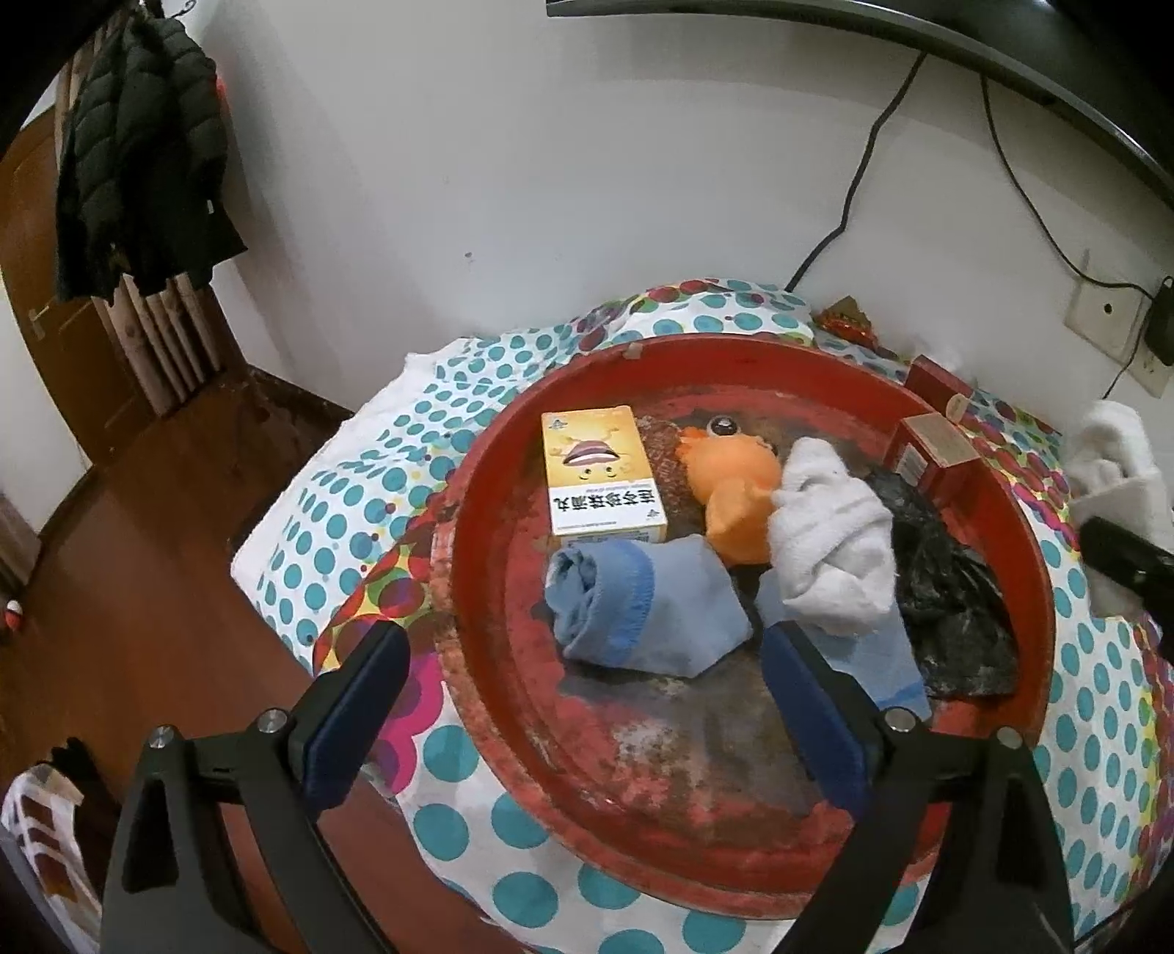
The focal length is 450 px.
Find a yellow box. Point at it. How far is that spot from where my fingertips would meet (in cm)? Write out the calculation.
Where the fingertips would meet: pixel (584, 616), depth ≈ 13.1 cm
Yellow box: pixel (599, 470), depth ≈ 21.7 cm
Ahead = object depth − fingertip depth = 21.7 − 13.1 = 8.6 cm
Right of the fingertips ≈ 0.7 cm
Down from the fingertips ≈ -4.8 cm
Distance = √(ahead² + right² + down²) = √(8.6² + 0.7² + (-4.8)²) = 9.9 cm
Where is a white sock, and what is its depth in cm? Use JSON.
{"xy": [828, 550], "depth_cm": 13.8}
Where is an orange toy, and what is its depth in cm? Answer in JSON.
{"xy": [734, 492], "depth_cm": 18.6}
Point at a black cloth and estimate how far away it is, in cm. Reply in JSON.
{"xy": [947, 595], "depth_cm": 15.7}
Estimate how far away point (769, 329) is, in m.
0.33
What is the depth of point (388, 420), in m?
0.55
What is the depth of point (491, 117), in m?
0.40
